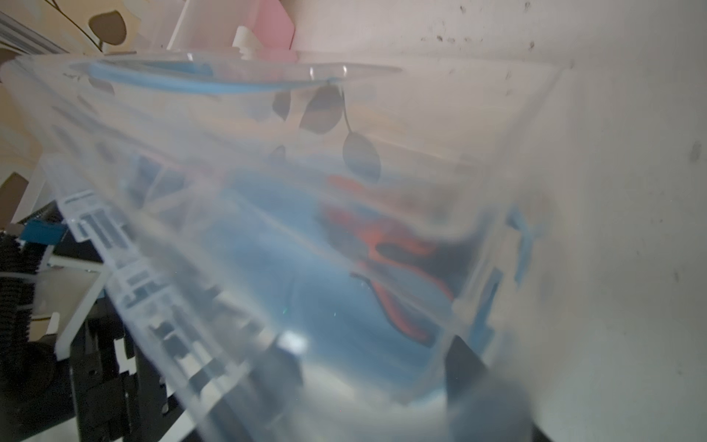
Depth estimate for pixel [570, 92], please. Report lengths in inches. 8.2 in.
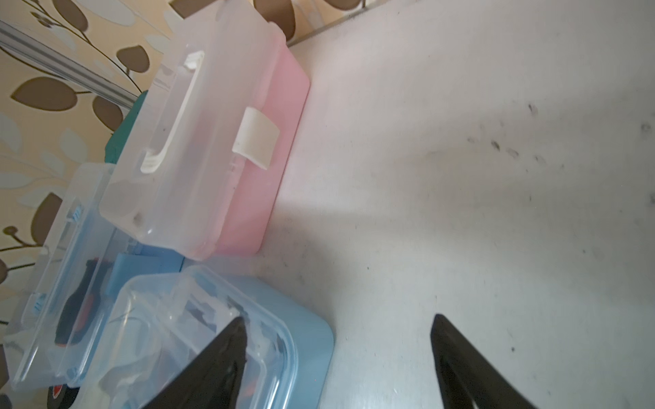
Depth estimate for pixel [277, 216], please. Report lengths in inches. 11.5 in.
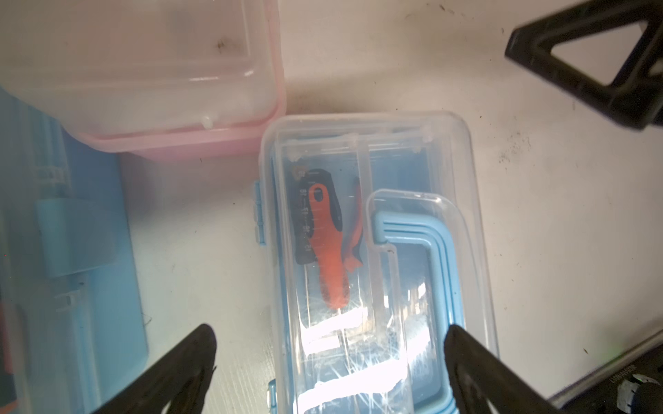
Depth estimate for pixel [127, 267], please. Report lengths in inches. 8.5 in.
